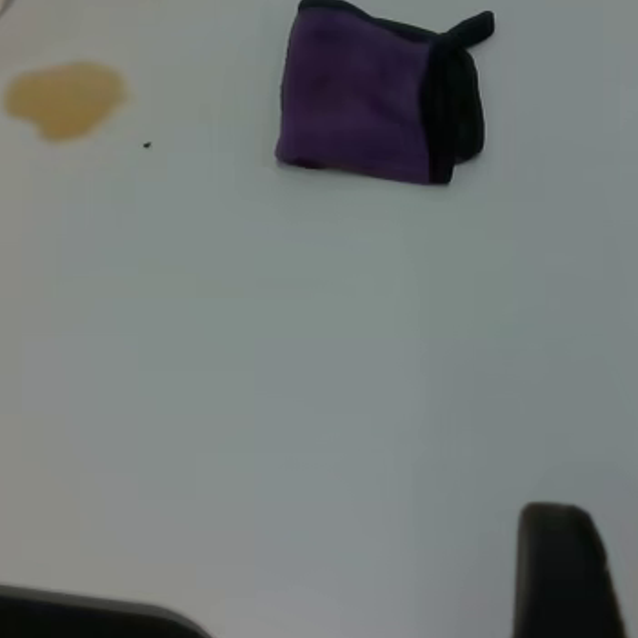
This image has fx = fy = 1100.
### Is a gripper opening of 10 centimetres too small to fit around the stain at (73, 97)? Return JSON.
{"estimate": false}

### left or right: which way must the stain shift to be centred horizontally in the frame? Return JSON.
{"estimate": "right"}

